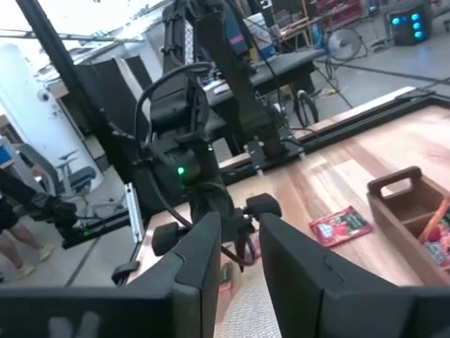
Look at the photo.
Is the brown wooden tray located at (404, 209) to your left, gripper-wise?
No

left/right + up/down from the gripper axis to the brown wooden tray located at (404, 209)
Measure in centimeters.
In the tool frame, pointing the fingers straight at the brown wooden tray located at (404, 209) calls for a shift of 25.9 cm right and 14.3 cm down.

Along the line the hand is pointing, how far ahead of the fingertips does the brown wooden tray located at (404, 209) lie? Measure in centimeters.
To be level with the brown wooden tray located at (404, 209), the gripper must still advance 28.0 cm.

